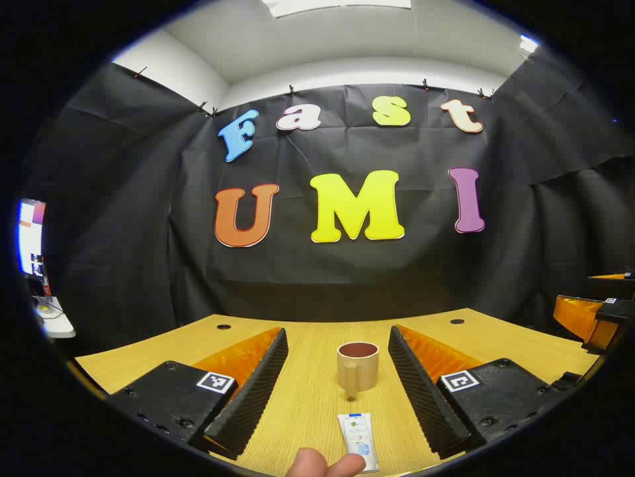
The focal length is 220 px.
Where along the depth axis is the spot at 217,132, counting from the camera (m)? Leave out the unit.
0.921

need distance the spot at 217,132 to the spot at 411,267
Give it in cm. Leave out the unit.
119.1

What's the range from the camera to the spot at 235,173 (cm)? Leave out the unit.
84.4

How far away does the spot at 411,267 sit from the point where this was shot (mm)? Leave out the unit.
691

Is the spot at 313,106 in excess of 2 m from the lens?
No

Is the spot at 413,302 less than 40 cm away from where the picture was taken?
No

